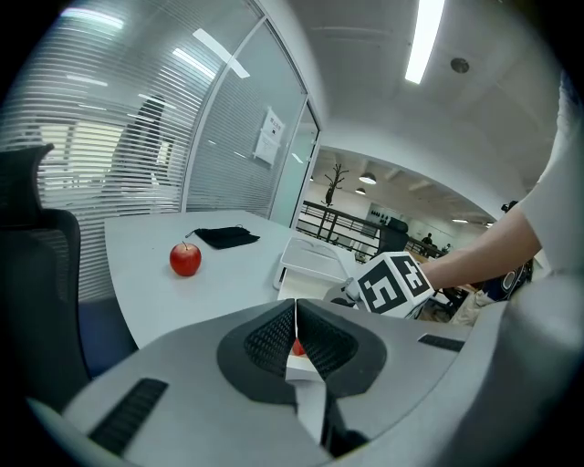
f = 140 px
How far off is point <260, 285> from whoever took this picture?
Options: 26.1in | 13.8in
13.8in
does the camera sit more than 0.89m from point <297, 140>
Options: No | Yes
Yes
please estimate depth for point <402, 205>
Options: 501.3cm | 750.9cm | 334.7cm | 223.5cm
334.7cm
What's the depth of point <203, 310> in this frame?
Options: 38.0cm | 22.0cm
22.0cm
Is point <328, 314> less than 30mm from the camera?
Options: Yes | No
No
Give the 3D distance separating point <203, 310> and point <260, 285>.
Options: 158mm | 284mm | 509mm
158mm
